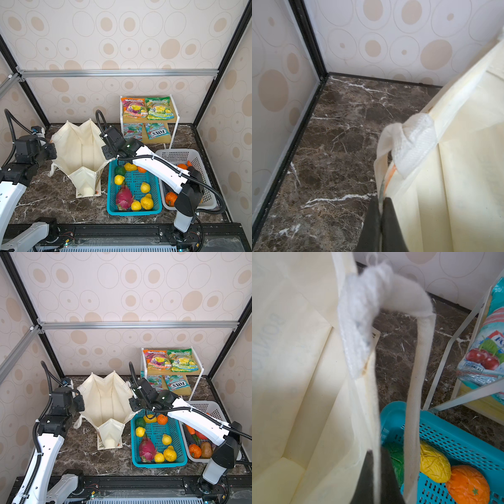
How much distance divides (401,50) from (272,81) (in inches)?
15.88

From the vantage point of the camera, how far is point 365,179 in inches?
14.63

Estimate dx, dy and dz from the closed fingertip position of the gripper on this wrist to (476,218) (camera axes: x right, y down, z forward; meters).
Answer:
(0.147, 0.078, 0.113)

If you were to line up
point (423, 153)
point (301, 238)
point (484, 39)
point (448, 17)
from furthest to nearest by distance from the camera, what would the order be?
1. point (484, 39)
2. point (448, 17)
3. point (301, 238)
4. point (423, 153)

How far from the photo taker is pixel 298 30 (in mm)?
447

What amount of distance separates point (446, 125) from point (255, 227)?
48.6 centimetres

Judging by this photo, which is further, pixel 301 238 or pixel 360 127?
pixel 360 127

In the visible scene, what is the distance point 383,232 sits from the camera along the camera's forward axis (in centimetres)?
6.9

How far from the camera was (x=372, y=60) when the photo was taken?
53.9 centimetres

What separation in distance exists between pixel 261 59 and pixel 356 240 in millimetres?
447

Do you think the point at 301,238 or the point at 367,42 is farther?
the point at 367,42

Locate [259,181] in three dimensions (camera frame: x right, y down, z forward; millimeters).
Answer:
(-309, 134, 369)

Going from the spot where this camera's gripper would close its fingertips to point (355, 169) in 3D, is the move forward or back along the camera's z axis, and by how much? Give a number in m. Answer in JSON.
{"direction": "forward", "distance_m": 0.292}

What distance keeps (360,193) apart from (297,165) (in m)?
0.188

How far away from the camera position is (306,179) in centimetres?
37.0

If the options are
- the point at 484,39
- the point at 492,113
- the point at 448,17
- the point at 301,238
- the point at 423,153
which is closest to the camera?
the point at 423,153

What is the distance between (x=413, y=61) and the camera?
51.9cm

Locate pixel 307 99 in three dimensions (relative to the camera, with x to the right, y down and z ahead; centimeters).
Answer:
(-27.2, -9.3, 54.5)

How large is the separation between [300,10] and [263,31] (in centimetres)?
13.5

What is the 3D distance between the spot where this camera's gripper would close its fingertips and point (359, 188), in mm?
289

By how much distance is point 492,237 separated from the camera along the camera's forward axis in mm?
195

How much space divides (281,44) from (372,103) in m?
0.302

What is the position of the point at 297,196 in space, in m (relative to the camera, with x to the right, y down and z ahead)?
(-0.199, 0.163, 0.351)

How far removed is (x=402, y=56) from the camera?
1.673ft

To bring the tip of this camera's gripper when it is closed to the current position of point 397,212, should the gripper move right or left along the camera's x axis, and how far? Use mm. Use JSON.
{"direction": "right", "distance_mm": 33}

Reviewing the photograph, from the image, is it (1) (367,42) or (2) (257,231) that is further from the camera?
(1) (367,42)

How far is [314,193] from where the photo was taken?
35.4cm
